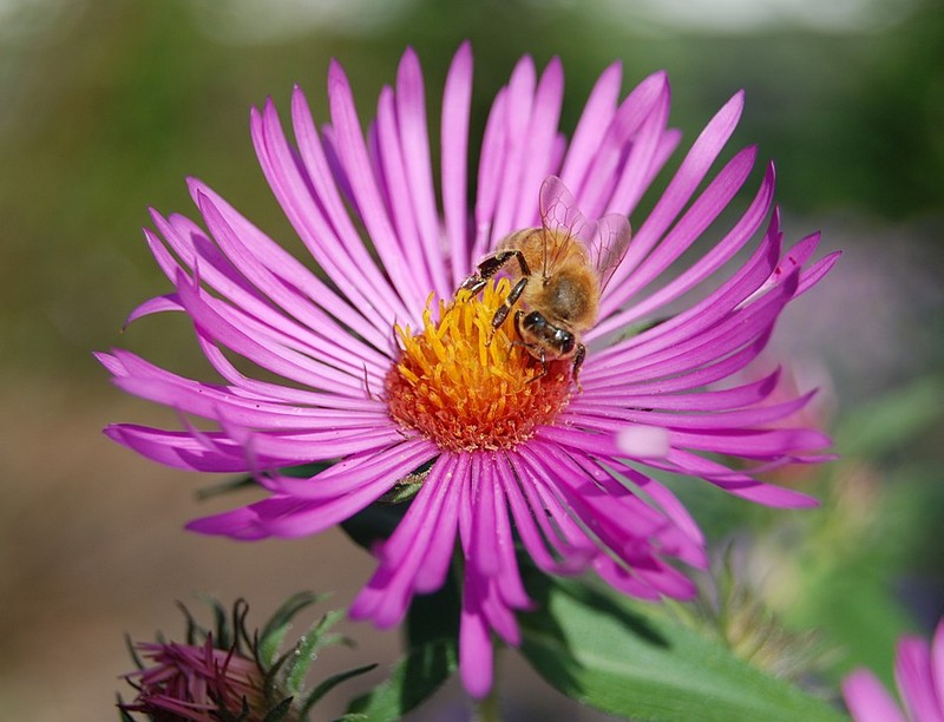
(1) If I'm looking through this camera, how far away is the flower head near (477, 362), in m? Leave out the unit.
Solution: 0.093
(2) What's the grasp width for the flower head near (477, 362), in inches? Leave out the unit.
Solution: 1.5
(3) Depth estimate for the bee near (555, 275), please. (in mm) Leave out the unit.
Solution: 93
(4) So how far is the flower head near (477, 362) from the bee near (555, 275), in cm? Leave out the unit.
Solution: 0.7
